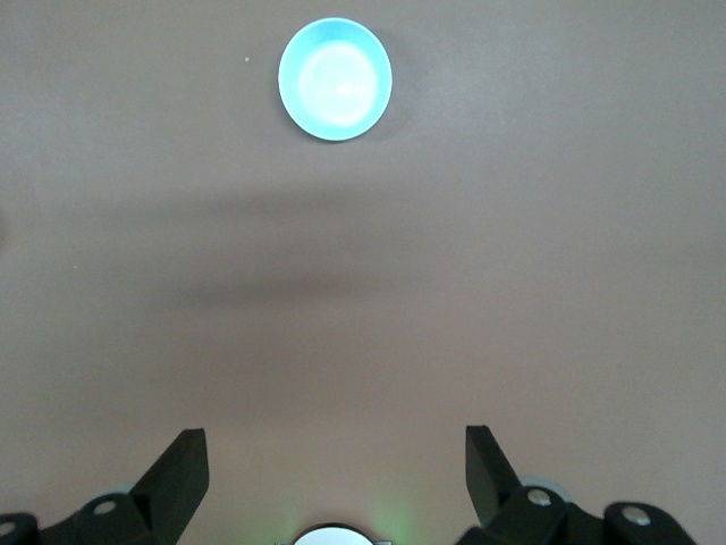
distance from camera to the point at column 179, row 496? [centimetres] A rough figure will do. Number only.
13

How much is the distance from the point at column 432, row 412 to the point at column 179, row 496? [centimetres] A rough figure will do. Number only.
54

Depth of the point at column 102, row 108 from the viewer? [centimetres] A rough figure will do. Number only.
51

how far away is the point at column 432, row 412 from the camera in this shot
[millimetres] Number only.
627

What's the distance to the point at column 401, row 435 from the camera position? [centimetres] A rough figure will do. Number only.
64

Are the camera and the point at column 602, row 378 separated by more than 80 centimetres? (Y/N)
N

